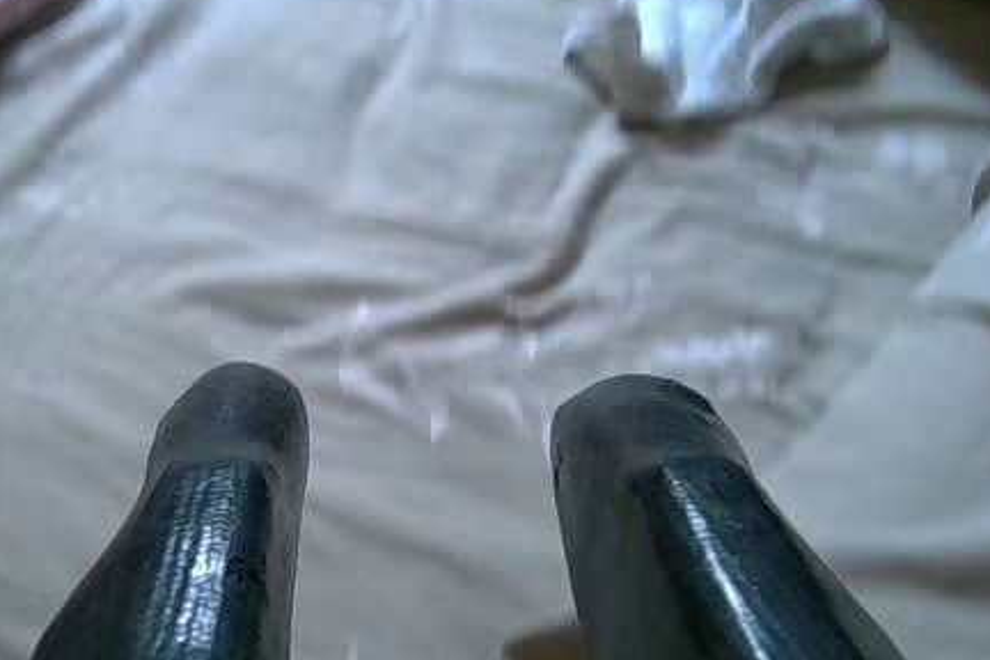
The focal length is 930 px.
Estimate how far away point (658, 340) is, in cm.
49.5
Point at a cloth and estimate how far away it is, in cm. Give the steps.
Location: (723, 35)
Endpoints: (564, 40), (885, 40)
Apparent size = 885 - 564 = 321 px
Real size ≈ 22.0 cm
Depth = focal length · real size / apparent size = 930 · 22.0 / 321 = 63.7 cm
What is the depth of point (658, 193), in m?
0.56
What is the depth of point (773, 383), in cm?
47.5
